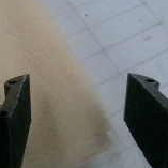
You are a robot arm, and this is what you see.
Tell me whether the spot at pixel <38, 50> is closer to the camera than the spot at pixel <3, 134>.
Answer: no
How far from the camera would you say the spot at pixel <108, 75> is?
Answer: 145 millimetres
how far between the spot at pixel <108, 75> and the spot at pixel <3, 134>
Answer: 88 millimetres
Distance from camera: which is greater, the spot at pixel <72, 106> or the spot at pixel <162, 11>?
Answer: the spot at pixel <162, 11>
Does the spot at pixel <123, 97> or the spot at pixel <9, 139> sit farther from the camera?
Answer: the spot at pixel <123, 97>
In three-dimensional space, how far apart are the spot at pixel <162, 11> and the spot at pixel <72, 106>?
Answer: 97 millimetres
The spot at pixel <123, 97> from the spot at pixel <38, 50>, distance?
Answer: 60 millimetres
